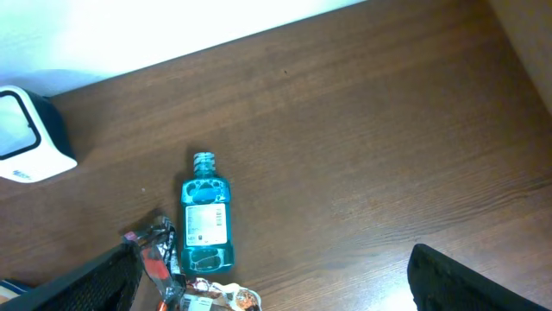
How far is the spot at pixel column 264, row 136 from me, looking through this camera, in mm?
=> about 468mm
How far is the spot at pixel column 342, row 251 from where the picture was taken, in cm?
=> about 43.2cm
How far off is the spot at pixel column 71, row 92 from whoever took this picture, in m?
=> about 0.480m
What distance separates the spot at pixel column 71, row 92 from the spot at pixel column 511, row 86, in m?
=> about 0.771m
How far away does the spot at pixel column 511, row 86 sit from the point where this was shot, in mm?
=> about 490mm
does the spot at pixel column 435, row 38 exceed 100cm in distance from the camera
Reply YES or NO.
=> NO
